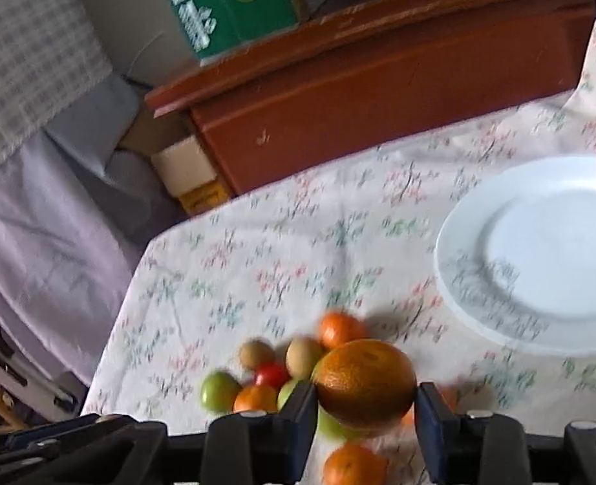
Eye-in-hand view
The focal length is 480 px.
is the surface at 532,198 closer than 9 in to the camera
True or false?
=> false
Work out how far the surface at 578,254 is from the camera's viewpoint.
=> 11.8 in
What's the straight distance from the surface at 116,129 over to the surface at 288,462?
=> 27.9 in
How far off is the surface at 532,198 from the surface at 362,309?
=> 6.6 in
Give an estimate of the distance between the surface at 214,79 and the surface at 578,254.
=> 14.4 in
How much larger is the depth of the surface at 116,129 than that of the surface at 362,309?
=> 13.6 in
